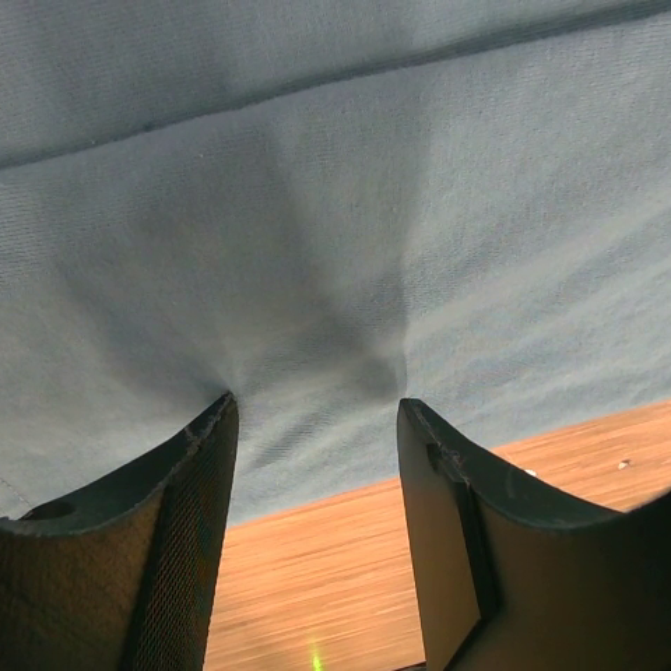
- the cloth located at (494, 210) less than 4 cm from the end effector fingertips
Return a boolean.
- false
